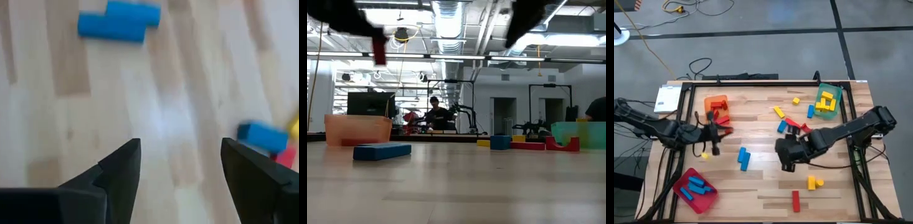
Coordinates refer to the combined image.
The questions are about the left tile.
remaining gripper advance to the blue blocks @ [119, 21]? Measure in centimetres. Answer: Close to 21.2 cm.
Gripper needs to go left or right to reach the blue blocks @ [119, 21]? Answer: Left, as far as I can tell.
